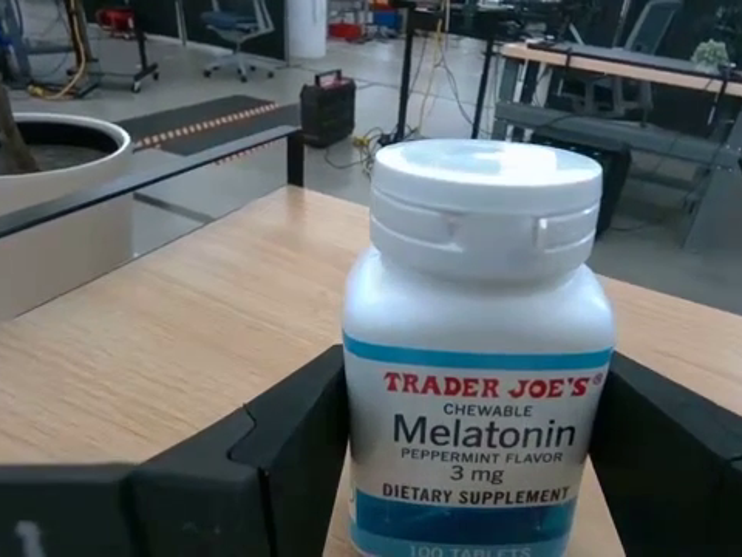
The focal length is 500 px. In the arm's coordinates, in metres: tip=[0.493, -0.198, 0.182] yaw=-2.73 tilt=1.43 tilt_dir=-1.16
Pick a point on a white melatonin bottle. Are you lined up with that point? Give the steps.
White melatonin bottle: at (476, 341)
Spot straight below the gripper: (461, 367)
Gap right in the picture ~ -0.001 m
Gap up in the picture ~ -0.019 m (measured parallel to the ground, though from here the point appears above the landing spot)
Picture right, in the arm's axes = (cos(yaw), sin(yaw)) = (cos(-2.73), sin(-2.73)) = (-0.916, -0.400)
Picture up, in the arm's axes = (-sin(yaw), cos(yaw)) = (0.400, -0.916)
Move = gap right * picture right + gap up * picture up = -0.001 * (-0.916, -0.400) + (-0.019) * (0.400, -0.916) = (-0.007, 0.018) m
New position = tip + move = (0.493, -0.198) + (-0.007, 0.018) = (0.486, -0.180) m
Distance to move = sqrt((-0.007)**2 + 0.018**2) = 0.019 m
Lined up (within 0.02 m)? 0.019 < 0.02, so yes
